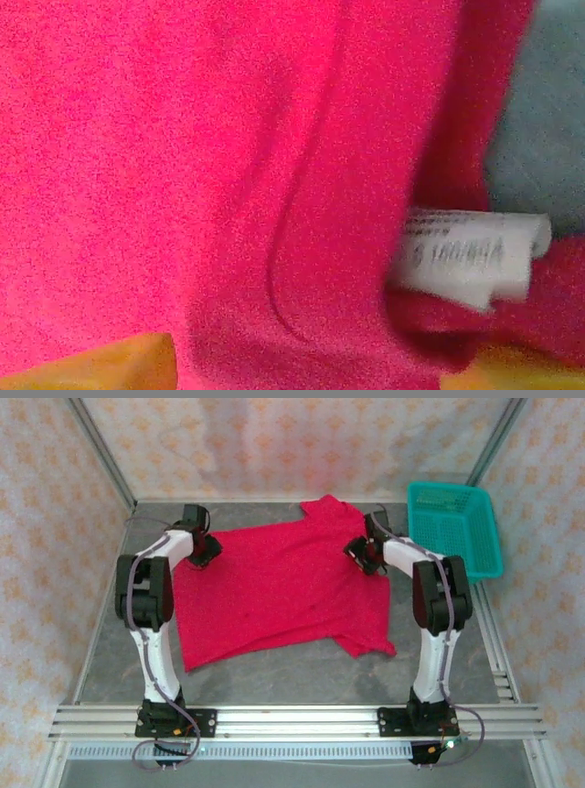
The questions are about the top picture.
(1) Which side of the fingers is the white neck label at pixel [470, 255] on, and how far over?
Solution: Right 0.025m
